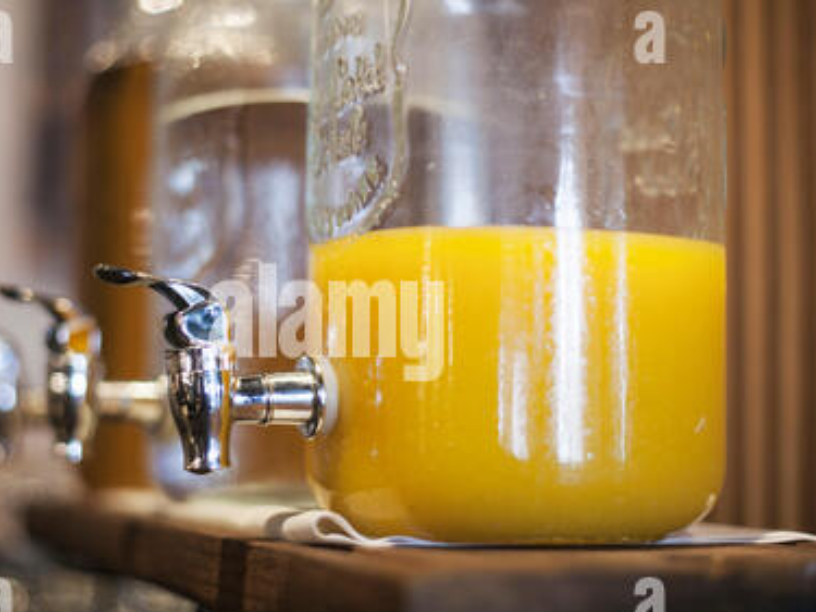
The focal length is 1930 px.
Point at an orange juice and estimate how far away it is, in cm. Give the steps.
Position in the image: (529, 388)
Endpoints: (312, 445), (721, 366)
Apparent size = sqrt((721 - 312)^2 + (445 - 366)^2) = 417 px
Real size: about 15.2 cm
Distance from the camera = focal length * real size / apparent size = 1930 * 15.2 / 417 = 70.4 cm
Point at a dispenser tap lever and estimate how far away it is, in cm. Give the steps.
Position in the image: (218, 380)
Endpoints: (99, 266), (312, 436)
Apparent size = sqrt((312 - 99)^2 + (436 - 266)^2) = 273 px
Real size: about 10.3 cm
Distance from the camera = focal length * real size / apparent size = 1930 * 10.3 / 273 = 72.8 cm
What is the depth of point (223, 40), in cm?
95.2
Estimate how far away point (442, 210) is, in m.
0.718
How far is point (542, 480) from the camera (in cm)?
69.5
